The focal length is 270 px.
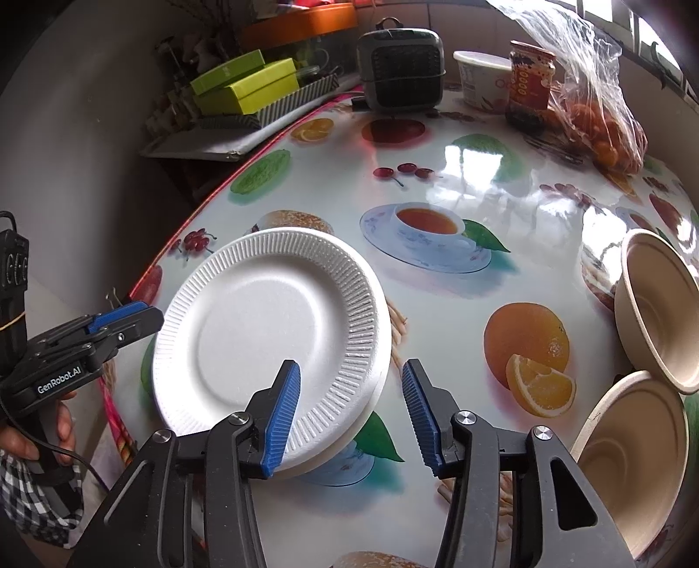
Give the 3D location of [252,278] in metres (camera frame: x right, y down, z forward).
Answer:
(-0.074, -0.014, 0.197)

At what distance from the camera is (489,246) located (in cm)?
18.5

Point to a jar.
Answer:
[531, 83]

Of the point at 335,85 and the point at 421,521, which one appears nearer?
the point at 421,521

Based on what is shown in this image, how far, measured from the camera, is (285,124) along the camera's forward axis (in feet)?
1.414

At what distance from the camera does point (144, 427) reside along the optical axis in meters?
0.164

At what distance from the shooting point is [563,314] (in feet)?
0.475

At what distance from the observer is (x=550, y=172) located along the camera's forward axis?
0.216 meters

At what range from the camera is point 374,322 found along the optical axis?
0.487 feet

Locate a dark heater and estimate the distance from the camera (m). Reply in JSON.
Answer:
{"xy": [400, 68], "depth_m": 0.252}

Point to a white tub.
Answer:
(481, 79)

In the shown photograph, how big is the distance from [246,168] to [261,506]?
0.377m

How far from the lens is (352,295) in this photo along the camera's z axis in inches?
6.48

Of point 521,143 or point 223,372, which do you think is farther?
point 521,143

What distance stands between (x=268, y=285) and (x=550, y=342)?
0.203 meters

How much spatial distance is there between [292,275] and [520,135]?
1.140ft

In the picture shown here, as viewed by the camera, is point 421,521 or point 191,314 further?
point 191,314

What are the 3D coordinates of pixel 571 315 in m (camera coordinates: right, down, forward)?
(0.158, 0.013, 0.143)

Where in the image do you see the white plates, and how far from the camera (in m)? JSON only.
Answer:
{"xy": [262, 332], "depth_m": 0.174}

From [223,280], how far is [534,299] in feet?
0.770

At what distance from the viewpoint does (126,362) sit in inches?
8.02
